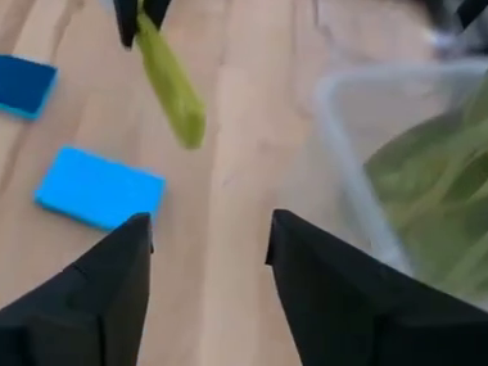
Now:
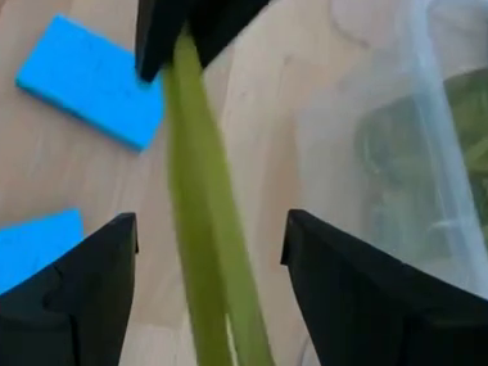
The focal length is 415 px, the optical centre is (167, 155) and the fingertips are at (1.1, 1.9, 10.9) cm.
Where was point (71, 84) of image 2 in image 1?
[79, 196]
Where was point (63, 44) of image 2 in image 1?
[71, 166]
